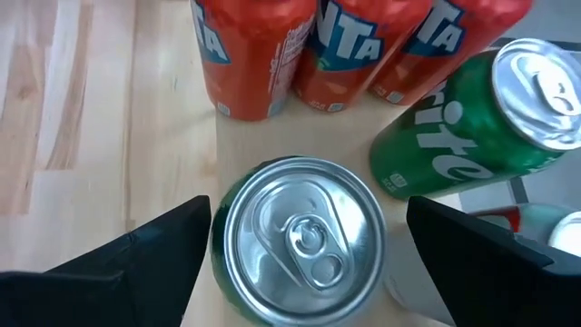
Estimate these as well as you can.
the can located at [304, 238] vs the shelf board located at [300, 138] closer to fingers - the can
